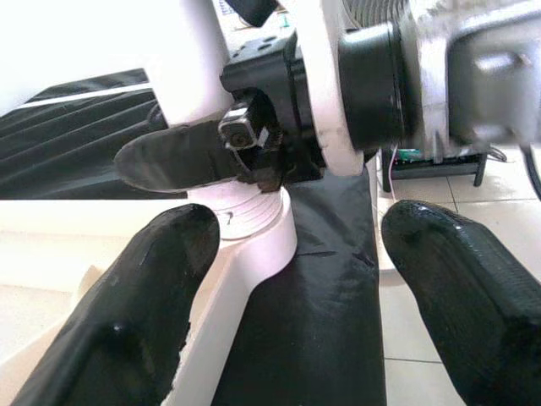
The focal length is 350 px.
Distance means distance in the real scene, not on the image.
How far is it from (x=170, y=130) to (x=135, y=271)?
0.09m

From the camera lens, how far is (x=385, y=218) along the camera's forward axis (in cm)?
10.3

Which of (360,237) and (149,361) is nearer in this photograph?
(149,361)

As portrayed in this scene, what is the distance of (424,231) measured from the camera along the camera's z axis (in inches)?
3.16

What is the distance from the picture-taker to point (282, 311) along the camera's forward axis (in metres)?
0.25

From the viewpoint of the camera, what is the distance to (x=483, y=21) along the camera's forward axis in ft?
0.30

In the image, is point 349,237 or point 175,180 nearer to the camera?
point 175,180

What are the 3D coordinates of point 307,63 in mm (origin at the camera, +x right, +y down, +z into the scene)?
(11, -46, 111)

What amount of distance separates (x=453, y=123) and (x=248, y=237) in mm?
165

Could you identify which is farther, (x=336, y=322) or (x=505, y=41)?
(x=336, y=322)

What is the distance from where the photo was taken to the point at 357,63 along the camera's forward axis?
11.0cm

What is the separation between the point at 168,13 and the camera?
0.501 ft

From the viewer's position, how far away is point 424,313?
0.08 m

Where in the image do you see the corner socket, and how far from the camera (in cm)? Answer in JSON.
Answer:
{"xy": [246, 246], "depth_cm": 24.5}

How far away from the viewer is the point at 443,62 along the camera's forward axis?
3.85 inches

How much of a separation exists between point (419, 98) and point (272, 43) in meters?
0.06

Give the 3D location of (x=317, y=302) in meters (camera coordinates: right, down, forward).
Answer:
(0.031, 0.072, 0.250)

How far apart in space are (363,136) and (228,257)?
14.5cm
